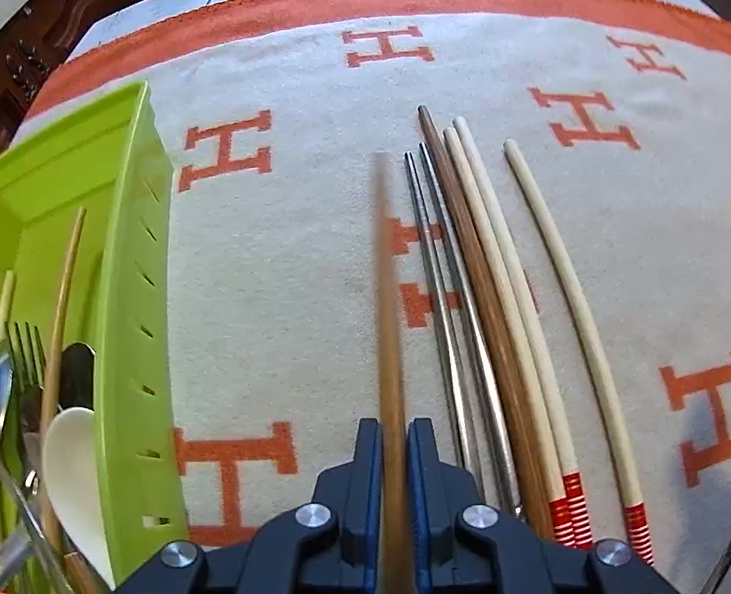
Prompt: What's the depth to the spot at <586, 420>?
Response: 12.2 centimetres

Prompt: Tell me the distance from the viewpoint to the white spoon at <74, 473>.
Response: 10.1 centimetres

Prompt: depth of the green tray at <136, 242>
Response: 13.2 centimetres

Prompt: what's the real distance the brown wooden chopstick at <389, 299> to the white spoon at <74, 473>
Response: 11.9 centimetres

Prompt: Estimate how far from the lens the H-patterned cloth at <634, 242> is.
Response: 14.9 centimetres

Prompt: How far is the brown wooden chopstick at <389, 299> from me, looking through this camera?
Response: 14.7 centimetres

Prompt: Does the gap between the lens and the spot at <167, 330> exceed 37 centimetres? Write 1 for yes and 0 for no.
Response: 0

